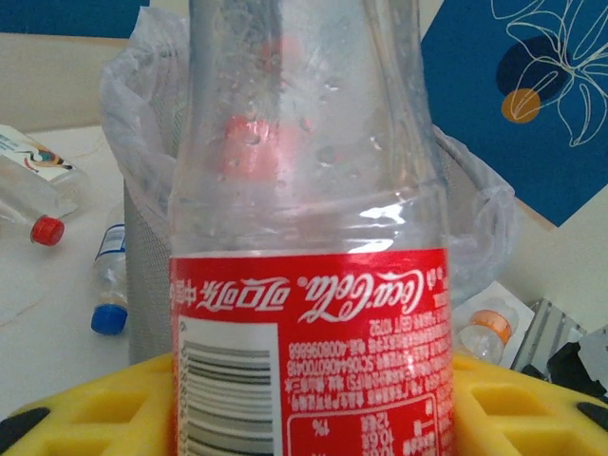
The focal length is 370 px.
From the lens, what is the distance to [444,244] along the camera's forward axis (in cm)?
6.4

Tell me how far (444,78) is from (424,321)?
0.781 metres

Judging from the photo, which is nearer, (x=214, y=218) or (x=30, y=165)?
(x=214, y=218)

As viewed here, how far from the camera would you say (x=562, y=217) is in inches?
26.30

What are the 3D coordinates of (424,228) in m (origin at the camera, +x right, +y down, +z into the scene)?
(0.019, 0.000, 0.061)

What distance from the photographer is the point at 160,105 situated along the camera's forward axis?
0.210 m

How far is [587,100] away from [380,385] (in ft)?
2.423

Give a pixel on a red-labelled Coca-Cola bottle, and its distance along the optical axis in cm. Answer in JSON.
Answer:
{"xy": [304, 285], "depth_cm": 5.1}

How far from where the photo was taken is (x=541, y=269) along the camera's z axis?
0.719 metres

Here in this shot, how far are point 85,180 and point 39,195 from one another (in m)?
0.050

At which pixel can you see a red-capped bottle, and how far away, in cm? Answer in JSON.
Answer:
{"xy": [47, 232], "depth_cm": 39.4}

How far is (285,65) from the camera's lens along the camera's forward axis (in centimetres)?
6.5

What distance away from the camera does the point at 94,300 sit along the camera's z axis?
0.400 metres

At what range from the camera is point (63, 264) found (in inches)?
16.35

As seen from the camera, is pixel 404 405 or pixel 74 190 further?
pixel 74 190

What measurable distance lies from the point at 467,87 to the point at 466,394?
75.7 centimetres

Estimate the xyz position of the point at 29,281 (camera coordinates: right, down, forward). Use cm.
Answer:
(-28.9, 5.7, 38.9)

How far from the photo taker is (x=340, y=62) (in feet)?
0.214

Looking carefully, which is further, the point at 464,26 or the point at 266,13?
the point at 464,26

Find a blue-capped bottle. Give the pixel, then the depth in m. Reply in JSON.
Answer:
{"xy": [109, 285], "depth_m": 0.385}
